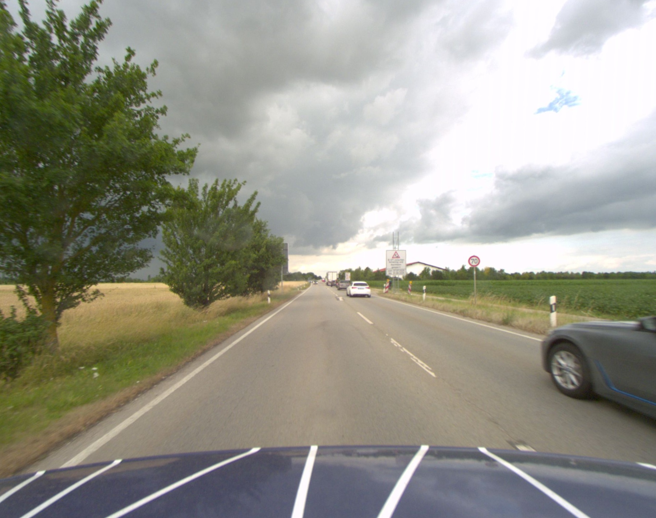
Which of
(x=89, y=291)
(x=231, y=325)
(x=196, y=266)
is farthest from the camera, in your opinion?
(x=196, y=266)

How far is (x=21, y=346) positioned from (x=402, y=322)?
35.7 ft

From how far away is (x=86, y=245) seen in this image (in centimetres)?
713

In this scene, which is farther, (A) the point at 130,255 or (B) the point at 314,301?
(B) the point at 314,301

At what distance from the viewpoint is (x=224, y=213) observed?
46.2ft

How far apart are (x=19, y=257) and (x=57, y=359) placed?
233 centimetres

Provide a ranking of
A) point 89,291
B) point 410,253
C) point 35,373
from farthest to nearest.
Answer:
1. point 410,253
2. point 89,291
3. point 35,373

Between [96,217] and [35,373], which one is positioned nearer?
[35,373]

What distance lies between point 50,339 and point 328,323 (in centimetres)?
791

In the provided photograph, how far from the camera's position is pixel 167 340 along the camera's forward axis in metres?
8.60

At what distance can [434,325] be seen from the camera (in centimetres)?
1174

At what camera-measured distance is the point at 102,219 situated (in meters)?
6.63

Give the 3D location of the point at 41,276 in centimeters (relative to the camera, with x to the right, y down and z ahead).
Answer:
(-590, 36, 649)

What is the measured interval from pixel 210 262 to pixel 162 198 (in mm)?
8306

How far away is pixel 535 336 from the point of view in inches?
367

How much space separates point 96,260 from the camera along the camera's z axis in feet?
20.8

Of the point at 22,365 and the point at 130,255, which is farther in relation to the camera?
the point at 130,255

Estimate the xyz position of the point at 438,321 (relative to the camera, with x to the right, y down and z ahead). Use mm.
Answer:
(4330, 2474, 12880)

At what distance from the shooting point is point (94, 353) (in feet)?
22.2

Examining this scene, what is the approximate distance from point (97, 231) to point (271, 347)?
449 centimetres

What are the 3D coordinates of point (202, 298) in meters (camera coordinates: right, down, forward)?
(-5.60, 1.79, 14.32)

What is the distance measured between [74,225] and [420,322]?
439 inches

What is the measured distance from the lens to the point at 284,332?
10096mm
